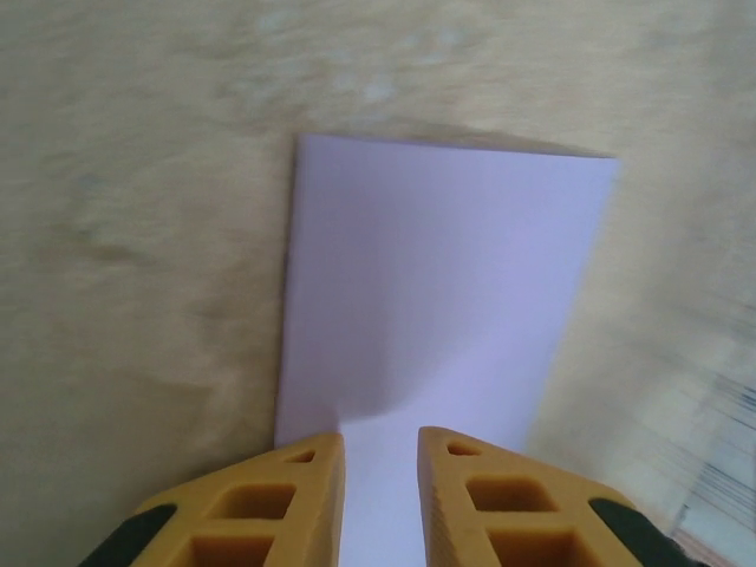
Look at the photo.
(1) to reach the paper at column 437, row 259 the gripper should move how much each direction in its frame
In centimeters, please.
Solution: Right: 1.2 cm, then up: 3.6 cm, then forward: 1.4 cm.
